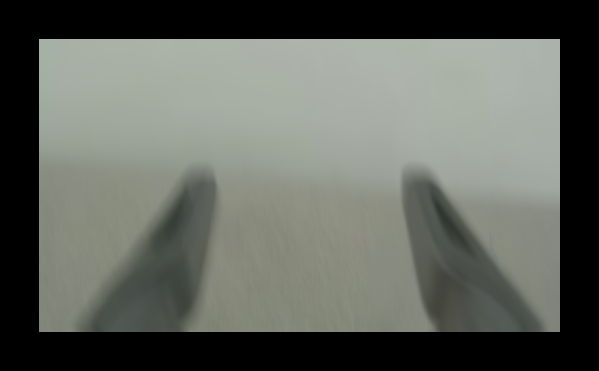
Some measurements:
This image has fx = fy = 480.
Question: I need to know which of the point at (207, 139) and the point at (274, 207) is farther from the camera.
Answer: point at (207, 139)

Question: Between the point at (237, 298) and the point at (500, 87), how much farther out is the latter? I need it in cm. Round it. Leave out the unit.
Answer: 27

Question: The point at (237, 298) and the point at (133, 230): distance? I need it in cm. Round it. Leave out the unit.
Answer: 12

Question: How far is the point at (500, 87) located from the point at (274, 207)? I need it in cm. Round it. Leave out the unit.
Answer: 35

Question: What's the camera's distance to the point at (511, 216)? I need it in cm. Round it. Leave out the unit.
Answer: 44

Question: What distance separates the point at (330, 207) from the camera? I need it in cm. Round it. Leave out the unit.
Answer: 44

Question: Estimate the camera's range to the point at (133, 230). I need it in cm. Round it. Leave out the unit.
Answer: 39

